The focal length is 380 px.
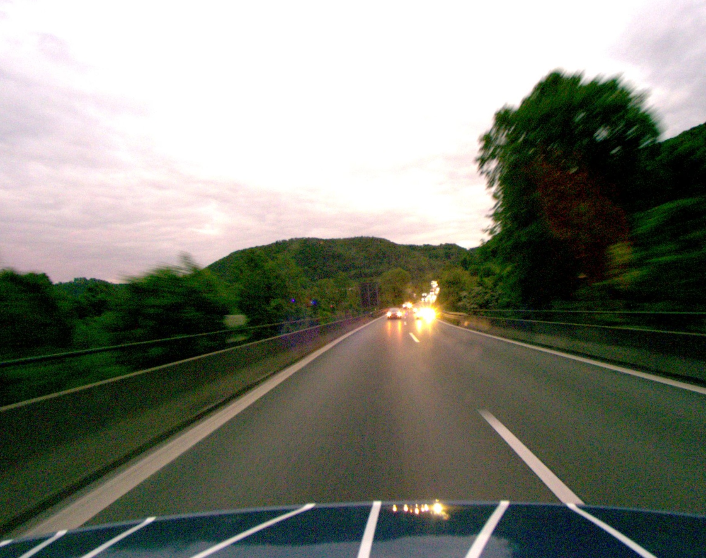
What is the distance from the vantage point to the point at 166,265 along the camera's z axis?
60.0 ft

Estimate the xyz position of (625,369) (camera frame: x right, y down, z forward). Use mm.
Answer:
(6206, 2040, 8036)

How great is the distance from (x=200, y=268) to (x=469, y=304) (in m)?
34.0

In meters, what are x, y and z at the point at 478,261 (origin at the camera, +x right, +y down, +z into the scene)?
(10.89, -1.47, 32.22)

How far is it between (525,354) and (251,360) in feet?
27.1

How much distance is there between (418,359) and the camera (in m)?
11.6

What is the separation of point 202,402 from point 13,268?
37.9 meters

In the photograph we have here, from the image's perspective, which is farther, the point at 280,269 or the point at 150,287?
the point at 280,269

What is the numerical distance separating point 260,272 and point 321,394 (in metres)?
59.7

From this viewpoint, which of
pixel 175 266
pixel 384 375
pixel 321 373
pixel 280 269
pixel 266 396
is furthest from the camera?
pixel 280 269

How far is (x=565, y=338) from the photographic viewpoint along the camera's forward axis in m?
11.3

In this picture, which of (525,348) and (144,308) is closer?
(525,348)

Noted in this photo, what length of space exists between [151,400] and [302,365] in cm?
660

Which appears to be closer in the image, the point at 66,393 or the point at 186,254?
the point at 66,393

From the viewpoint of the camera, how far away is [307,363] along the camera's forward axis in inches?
466

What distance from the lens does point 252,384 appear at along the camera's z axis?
7825 millimetres

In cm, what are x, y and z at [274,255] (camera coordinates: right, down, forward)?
(-1281, -379, 6423)

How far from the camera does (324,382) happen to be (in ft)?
28.0

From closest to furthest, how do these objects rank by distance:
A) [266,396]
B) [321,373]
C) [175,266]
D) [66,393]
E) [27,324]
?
1. [266,396]
2. [321,373]
3. [66,393]
4. [27,324]
5. [175,266]

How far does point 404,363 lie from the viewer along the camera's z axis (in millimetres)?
10841

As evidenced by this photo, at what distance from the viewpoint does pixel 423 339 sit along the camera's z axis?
59.3ft

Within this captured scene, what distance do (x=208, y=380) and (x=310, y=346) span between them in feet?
25.5

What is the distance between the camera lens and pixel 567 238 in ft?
76.5
